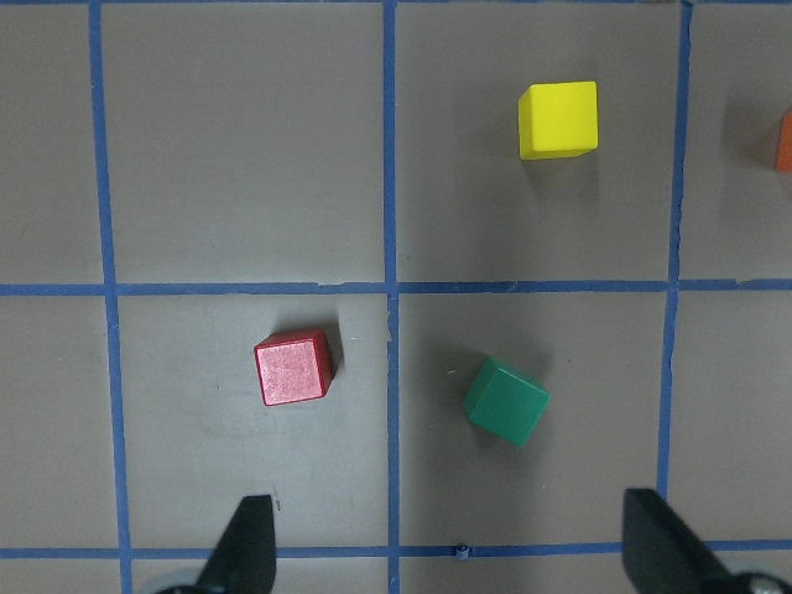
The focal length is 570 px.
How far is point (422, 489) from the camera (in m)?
0.511
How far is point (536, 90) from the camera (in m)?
0.427
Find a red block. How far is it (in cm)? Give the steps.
Pixel: (292, 359)
Opposite edges: (257, 372), (329, 361)
Apparent span = √((329 - 257)² + (372 - 361)²) = 73 px
Real span ≈ 5.8 cm
Depth = focal length × real span / apparent span = 570 × 5.8 / 73 = 45.3 cm
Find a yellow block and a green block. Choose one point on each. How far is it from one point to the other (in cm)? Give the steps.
Yellow block: at (559, 110), depth ≈ 42.8 cm
Green block: at (507, 402), depth ≈ 45.1 cm
Offset across the image ≈ 22.5 cm
Depth offset = 45.1 - 42.8 = 2.3 cm
Straight-line distance = √(offset across the image² + depth offset²) = √(22.5² + 2.3²) = 22.6 cm
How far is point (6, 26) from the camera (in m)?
0.463
